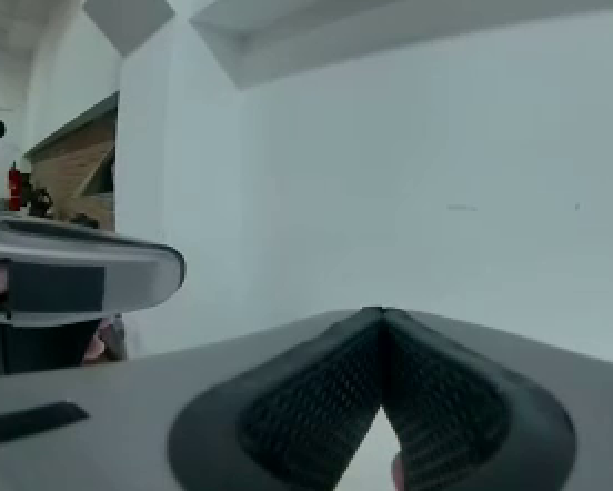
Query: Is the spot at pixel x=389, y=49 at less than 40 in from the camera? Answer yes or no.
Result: yes
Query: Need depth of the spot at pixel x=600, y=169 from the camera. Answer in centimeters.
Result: 33.1 cm
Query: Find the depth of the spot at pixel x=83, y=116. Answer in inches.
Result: 56.5 in
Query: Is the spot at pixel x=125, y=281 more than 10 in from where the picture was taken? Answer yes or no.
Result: no
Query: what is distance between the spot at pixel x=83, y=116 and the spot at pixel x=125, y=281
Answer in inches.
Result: 67.2 in
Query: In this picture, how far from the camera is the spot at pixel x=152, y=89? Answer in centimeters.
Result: 75.9 cm
